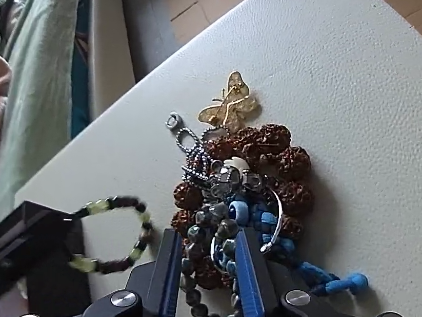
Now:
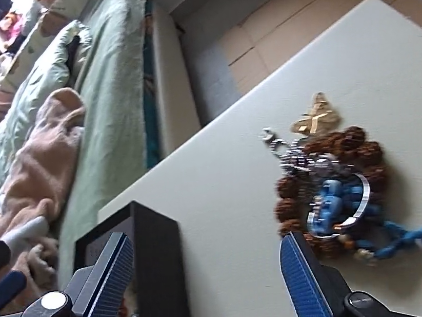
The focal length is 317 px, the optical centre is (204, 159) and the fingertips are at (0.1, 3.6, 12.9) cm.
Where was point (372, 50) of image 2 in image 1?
[307, 20]
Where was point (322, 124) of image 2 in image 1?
[236, 113]
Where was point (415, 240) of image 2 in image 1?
[340, 291]
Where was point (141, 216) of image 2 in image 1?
[33, 218]
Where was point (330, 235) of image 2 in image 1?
[230, 270]
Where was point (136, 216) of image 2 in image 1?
[27, 219]
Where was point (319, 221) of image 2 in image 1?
[220, 252]
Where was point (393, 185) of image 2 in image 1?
[318, 209]
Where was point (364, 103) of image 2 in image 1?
[291, 89]
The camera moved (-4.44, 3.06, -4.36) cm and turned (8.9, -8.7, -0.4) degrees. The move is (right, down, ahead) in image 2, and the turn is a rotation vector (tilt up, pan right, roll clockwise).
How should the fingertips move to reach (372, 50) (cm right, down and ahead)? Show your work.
Match in image 1: (307, 20)
Lens distortion: too large to triangulate
Depth by eye ≈ 23.6 cm
Right of the camera ≈ 14.7 cm
Down from the camera ≈ -9.4 cm
From the fingertips = (right, down, depth) - fingertips = (14.7, -9.4, 23.6) - (0.1, 3.6, 12.9) = (14.6, -13.0, 10.7) cm
Between the fingers? no
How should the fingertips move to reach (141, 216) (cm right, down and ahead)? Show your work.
Match in image 1: (33, 218)
Lens distortion: too large to triangulate
Depth by eye ≈ 27.4 cm
Right of the camera ≈ -5.6 cm
Down from the camera ≈ 5.1 cm
From the fingertips = (right, down, depth) - fingertips = (-5.6, 5.1, 27.4) - (0.1, 3.6, 12.9) = (-5.7, 1.5, 14.5) cm
Between the fingers? no
